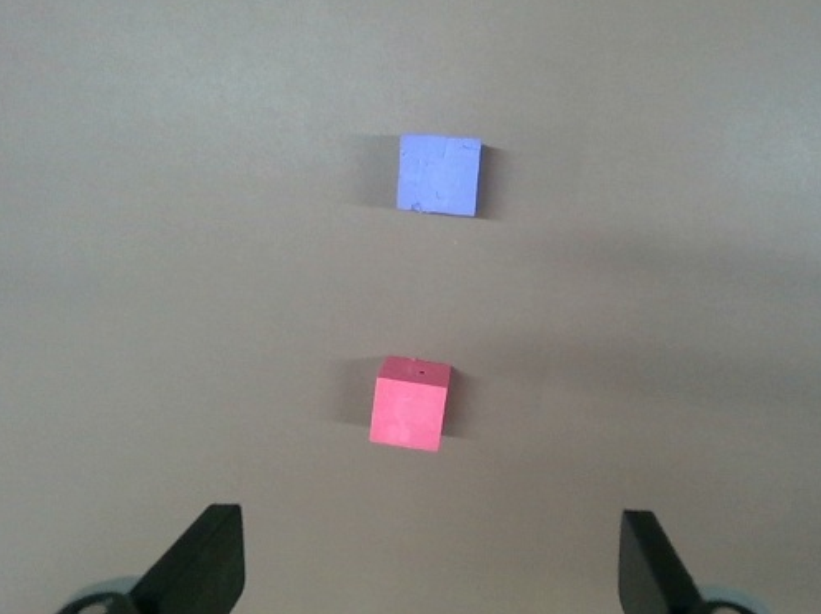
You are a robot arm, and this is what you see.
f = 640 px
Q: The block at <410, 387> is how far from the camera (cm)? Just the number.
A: 53.8
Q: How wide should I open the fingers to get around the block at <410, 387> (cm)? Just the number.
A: 5.8
